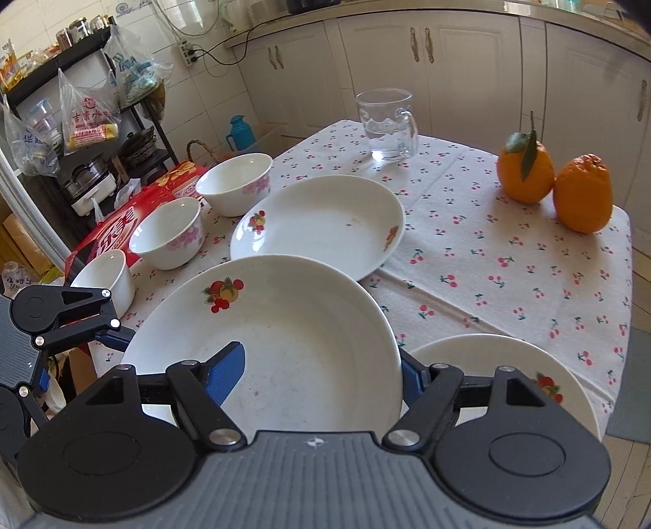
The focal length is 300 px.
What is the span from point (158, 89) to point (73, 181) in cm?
53.3

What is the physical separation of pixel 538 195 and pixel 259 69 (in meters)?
1.707

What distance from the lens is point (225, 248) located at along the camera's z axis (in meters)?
0.366

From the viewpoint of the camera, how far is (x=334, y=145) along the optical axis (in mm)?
487

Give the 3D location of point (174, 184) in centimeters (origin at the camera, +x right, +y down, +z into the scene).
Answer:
(-32.4, -21.9, 61.8)

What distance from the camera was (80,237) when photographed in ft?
3.472

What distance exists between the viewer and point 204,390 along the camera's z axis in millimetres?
73

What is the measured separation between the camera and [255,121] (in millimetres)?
1783

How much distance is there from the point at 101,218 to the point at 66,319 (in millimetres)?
1122

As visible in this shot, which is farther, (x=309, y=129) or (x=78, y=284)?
(x=309, y=129)

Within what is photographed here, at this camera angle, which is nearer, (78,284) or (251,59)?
(78,284)

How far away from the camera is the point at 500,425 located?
0.055 m

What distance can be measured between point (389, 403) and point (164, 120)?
1.821 meters

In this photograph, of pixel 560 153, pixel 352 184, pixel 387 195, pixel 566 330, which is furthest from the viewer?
pixel 560 153

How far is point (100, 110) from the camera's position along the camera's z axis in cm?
85.3

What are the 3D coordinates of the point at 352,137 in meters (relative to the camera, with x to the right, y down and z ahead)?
(0.065, -0.250, 0.490)

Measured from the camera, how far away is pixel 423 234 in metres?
0.302

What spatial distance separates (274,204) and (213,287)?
0.666 feet

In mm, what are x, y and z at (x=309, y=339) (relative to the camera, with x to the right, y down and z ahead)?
(-3, 31, 158)

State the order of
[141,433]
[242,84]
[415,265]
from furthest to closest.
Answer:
[242,84], [415,265], [141,433]

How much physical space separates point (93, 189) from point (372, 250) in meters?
1.255

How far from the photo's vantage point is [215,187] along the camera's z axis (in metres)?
0.406

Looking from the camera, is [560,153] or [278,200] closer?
[278,200]
